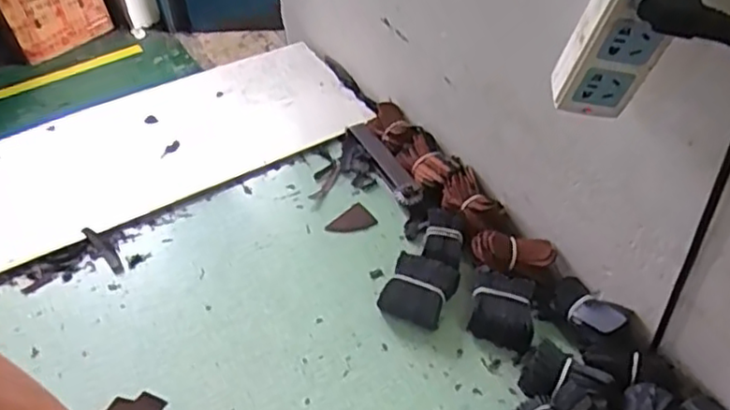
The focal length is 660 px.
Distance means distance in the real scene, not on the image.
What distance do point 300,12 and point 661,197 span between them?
664mm

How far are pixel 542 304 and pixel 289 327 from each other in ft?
0.800

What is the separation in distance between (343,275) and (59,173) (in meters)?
0.395

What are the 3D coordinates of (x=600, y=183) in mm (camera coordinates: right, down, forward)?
(201, -19, 564)

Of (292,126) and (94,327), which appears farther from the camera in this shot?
(292,126)

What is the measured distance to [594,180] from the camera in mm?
567

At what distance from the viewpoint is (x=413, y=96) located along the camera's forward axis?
0.793m

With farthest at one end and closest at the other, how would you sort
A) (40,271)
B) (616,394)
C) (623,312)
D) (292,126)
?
(292,126) > (40,271) > (623,312) > (616,394)

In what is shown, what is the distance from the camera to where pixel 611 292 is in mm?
611

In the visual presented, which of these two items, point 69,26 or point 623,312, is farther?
point 69,26

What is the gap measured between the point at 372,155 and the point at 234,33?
5.685 ft

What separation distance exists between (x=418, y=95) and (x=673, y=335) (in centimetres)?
38.1

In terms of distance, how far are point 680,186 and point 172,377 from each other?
453mm

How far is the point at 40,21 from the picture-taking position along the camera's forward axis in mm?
2203

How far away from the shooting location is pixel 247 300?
0.656 meters

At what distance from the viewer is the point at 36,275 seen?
67.6 cm

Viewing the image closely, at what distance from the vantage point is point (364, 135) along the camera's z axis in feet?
2.675

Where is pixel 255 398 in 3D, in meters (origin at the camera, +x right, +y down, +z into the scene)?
(-0.097, 0.170, 0.582)

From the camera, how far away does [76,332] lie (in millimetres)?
631

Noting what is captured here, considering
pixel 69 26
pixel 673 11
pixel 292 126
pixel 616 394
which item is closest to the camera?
pixel 673 11

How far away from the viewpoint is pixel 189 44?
235.0cm

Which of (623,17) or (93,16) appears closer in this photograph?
(623,17)

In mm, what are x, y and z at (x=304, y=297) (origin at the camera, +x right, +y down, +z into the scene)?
(-60, 91, 655)
